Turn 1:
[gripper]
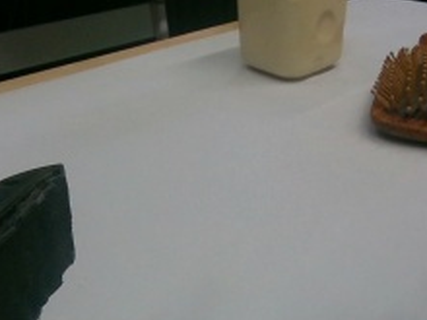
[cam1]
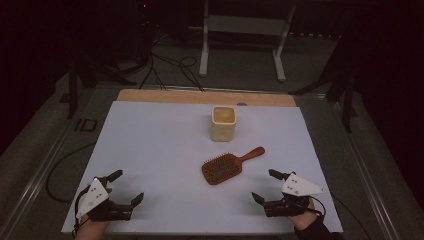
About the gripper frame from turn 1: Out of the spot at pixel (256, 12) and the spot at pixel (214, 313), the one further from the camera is the spot at pixel (256, 12).
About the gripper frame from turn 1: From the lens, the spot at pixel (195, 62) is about forty-six centimetres away.
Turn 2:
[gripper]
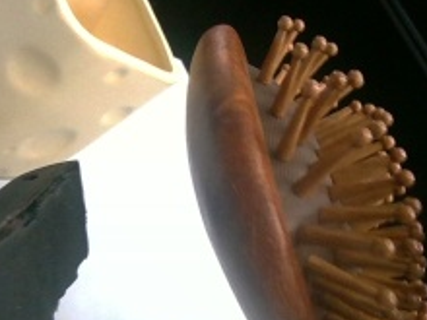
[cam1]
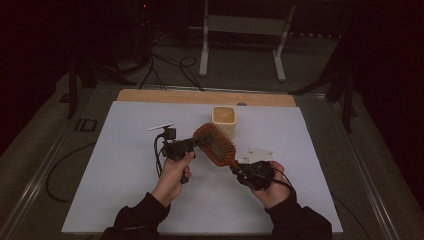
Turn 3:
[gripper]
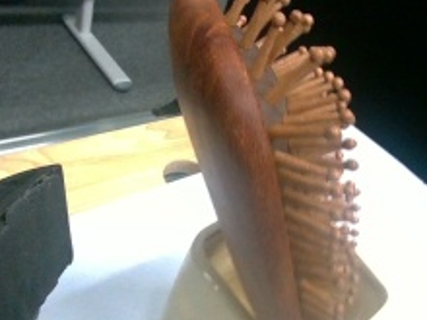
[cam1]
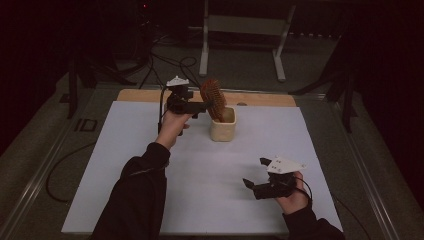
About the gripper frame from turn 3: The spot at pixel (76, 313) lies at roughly twenty-six centimetres from the camera.
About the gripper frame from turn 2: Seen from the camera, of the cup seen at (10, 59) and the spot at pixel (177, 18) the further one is the spot at pixel (177, 18).
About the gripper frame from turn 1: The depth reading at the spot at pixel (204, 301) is nineteen centimetres.
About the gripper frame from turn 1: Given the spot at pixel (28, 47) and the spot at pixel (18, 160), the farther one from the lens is the spot at pixel (28, 47).
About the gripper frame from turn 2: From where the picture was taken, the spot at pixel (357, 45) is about one hundred sixteen centimetres away.
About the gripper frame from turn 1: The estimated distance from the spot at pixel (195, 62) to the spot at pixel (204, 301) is thirty-two centimetres.
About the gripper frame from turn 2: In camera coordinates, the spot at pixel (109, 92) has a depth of nineteen centimetres.
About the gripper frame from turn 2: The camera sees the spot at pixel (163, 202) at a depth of thirty-six centimetres.
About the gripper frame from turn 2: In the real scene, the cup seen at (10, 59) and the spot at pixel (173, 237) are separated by twenty-one centimetres, point to point.
